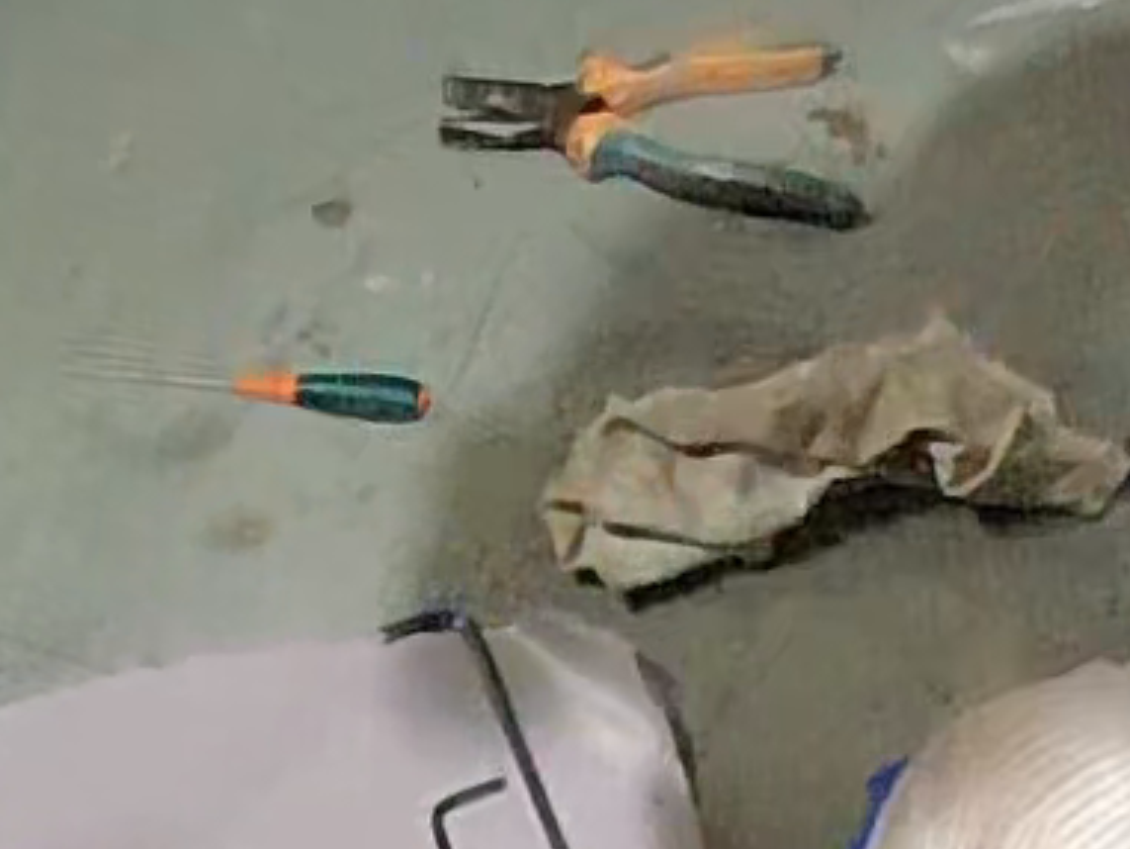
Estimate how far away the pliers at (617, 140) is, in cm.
76.8
